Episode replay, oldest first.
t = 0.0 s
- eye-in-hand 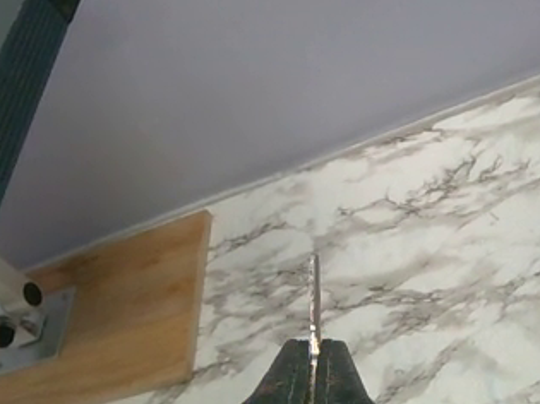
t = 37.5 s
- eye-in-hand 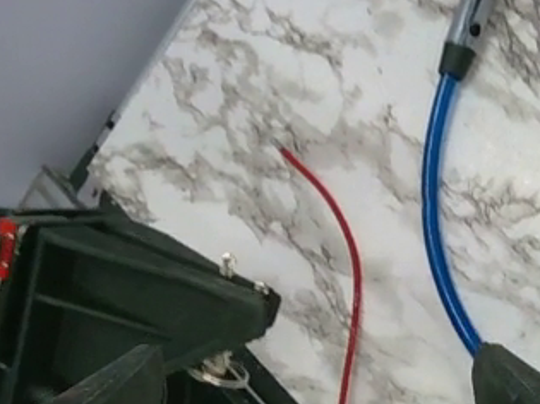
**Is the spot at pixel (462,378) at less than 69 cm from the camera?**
Yes

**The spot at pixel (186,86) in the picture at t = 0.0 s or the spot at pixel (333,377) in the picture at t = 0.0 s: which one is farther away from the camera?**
The spot at pixel (186,86) in the picture at t = 0.0 s

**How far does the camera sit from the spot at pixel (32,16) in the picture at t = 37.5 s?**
Around 64.6 cm

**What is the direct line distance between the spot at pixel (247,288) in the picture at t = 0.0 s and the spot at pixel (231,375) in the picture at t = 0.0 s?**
Around 10.2 cm

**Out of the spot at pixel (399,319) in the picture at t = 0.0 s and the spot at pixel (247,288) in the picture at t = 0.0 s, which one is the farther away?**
The spot at pixel (247,288) in the picture at t = 0.0 s

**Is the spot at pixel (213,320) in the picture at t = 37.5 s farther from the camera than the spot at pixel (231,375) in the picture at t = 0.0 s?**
No

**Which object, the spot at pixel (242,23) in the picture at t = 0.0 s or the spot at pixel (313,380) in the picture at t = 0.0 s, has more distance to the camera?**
The spot at pixel (242,23) in the picture at t = 0.0 s

